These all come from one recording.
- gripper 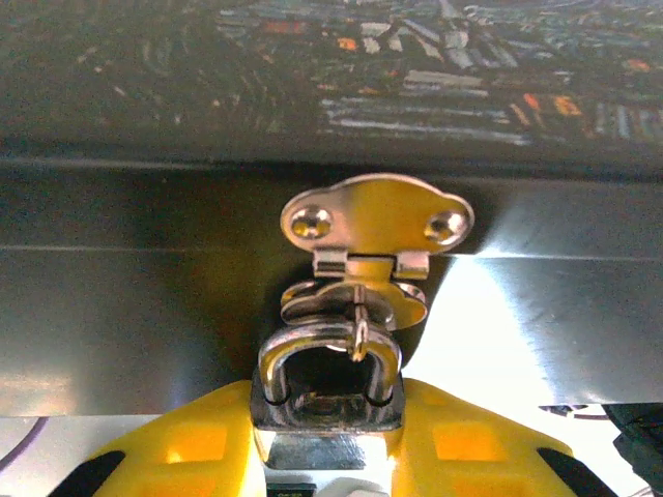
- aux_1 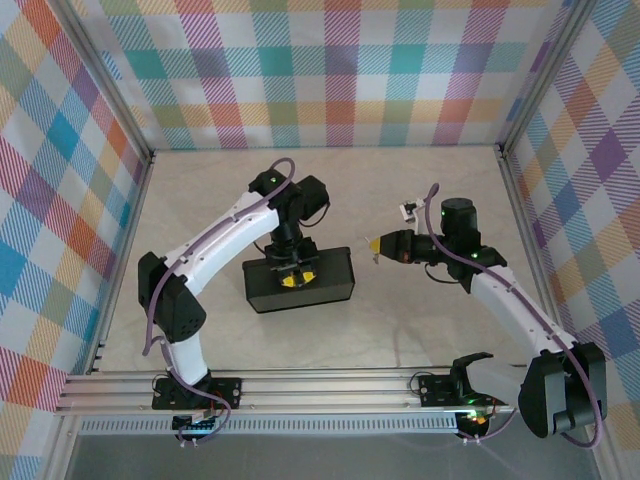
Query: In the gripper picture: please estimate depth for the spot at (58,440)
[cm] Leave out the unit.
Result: 42.6
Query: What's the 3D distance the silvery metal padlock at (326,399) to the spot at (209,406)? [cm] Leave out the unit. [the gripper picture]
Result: 2.2
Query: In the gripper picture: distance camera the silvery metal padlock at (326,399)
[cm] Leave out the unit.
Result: 7.9
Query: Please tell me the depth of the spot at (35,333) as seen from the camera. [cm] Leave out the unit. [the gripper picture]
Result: 7.5
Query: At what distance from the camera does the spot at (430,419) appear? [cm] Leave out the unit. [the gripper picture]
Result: 7.1
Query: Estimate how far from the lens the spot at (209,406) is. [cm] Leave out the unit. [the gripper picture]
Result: 7.7
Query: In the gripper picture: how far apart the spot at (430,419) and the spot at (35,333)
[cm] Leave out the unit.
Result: 7.4
